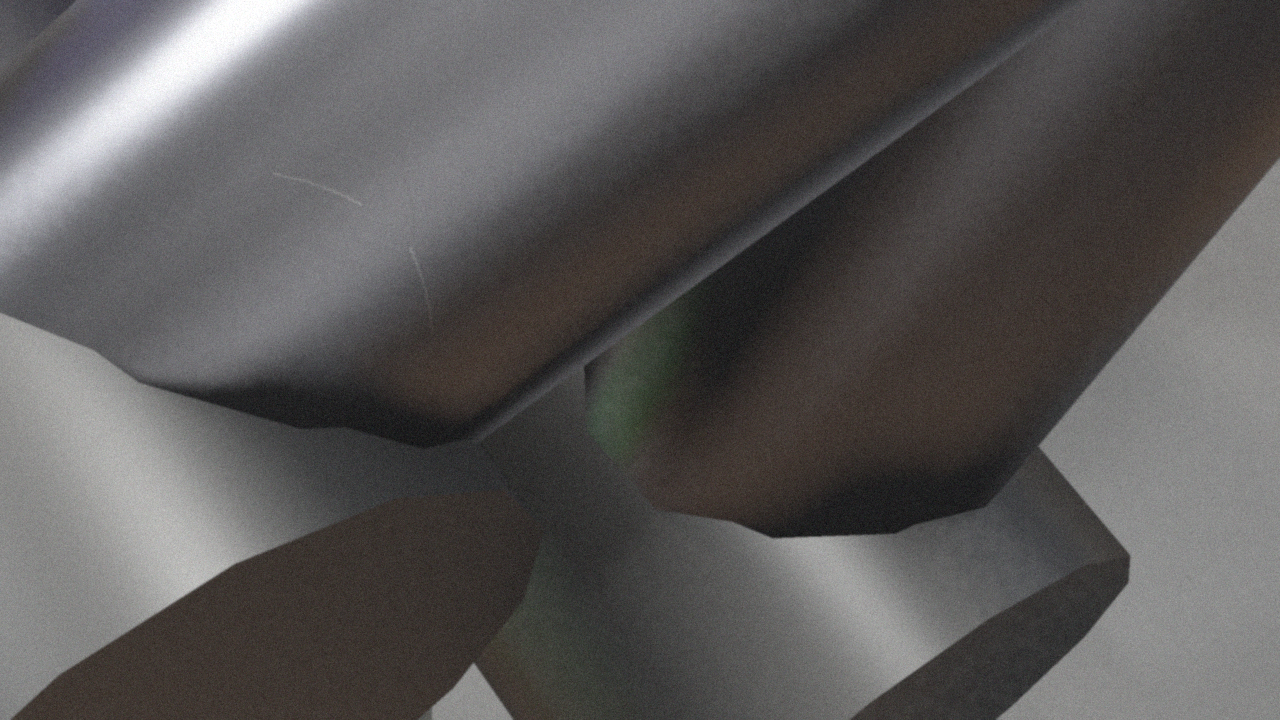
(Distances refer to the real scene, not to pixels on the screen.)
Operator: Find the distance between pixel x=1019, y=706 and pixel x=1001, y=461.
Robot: roughly 206 mm
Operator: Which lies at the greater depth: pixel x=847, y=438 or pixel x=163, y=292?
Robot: pixel x=847, y=438
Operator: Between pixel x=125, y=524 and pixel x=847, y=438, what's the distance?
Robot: roughly 104 mm
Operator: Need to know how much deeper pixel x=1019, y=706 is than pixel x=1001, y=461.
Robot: roughly 192 mm
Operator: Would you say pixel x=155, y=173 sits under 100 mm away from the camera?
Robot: no
